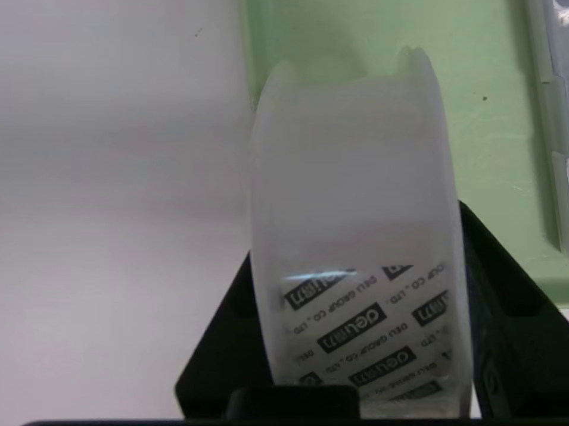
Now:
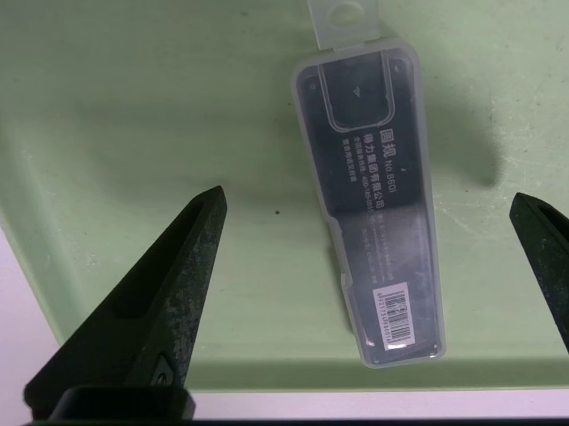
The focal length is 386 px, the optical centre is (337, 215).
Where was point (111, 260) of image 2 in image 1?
hidden
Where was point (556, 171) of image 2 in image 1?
out of view
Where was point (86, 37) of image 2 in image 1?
out of view
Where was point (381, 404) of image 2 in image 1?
out of view
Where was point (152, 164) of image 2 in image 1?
[375, 55]
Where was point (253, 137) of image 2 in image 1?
[469, 19]
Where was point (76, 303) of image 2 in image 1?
hidden
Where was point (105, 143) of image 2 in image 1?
[338, 37]
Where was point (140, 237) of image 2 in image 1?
hidden
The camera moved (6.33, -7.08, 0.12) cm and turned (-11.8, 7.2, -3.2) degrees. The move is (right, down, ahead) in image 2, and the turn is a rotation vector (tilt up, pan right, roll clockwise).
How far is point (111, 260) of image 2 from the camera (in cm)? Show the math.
Match in image 1: hidden, so can't triangulate
Depth by eye ≈ 14.8 cm
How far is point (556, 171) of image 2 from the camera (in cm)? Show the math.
Match in image 1: out of view, so can't triangulate
Depth by eye ≈ 13.5 cm
